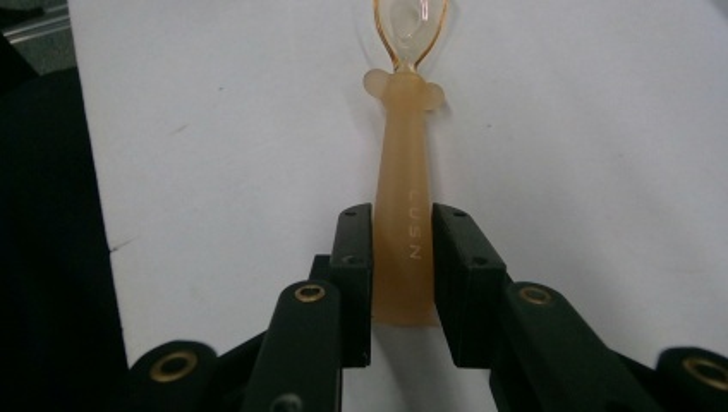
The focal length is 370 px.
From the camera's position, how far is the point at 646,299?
10.6 cm

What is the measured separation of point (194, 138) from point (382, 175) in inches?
2.98

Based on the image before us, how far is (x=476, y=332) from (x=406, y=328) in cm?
4.0

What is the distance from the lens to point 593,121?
0.412 ft

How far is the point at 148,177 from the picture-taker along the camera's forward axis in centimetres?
12.6

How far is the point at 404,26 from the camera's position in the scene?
132 millimetres

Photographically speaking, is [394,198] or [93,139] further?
[93,139]

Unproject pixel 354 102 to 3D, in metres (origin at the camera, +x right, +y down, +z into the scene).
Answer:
(-0.003, -0.037, 0.132)

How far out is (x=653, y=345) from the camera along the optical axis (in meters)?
0.10

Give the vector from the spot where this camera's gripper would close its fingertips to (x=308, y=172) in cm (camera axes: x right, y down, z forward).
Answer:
(-2.7, -1.8, 1.2)

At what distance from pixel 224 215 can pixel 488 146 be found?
9.0 centimetres

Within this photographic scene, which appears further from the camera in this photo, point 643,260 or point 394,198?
point 643,260

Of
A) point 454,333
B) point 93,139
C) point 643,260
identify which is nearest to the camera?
point 454,333

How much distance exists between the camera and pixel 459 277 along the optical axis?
7.0 cm

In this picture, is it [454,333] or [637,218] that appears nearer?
[454,333]

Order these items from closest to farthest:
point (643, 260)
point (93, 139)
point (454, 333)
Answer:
point (454, 333) < point (643, 260) < point (93, 139)

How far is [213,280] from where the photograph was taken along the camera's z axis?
0.374ft

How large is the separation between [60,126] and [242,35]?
127mm

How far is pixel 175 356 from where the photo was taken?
0.06 m

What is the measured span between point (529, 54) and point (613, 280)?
0.272 ft

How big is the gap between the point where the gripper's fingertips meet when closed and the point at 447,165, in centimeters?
2.9

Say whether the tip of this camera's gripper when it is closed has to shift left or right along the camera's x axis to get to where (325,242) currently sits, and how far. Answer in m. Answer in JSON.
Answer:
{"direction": "left", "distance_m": 0.021}

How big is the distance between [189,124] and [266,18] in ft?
0.17

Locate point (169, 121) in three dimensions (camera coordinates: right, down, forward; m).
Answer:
(-0.070, -0.030, 0.133)

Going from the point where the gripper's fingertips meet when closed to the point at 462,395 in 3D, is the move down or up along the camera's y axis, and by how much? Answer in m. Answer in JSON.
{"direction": "down", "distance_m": 0.045}

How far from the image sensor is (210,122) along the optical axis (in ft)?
0.43

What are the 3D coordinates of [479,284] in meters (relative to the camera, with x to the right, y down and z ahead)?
(0.021, 0.014, 0.067)
